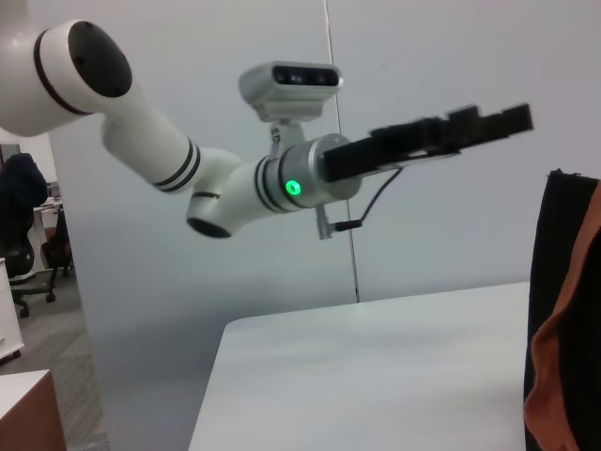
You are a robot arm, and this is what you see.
Distance of the dark office chair at pixel <23, 235> from the lens? Tell me briefly.
Answer: Around 280.9 cm.
how far pixel <475, 90> from the dark office chair at pixel <23, 235>
Tell me briefly.
Answer: My estimate is 259.4 cm.
How far away does pixel <475, 90> sit from the point where this was shot? Tell me briefly.
Answer: 79.5 cm or so.
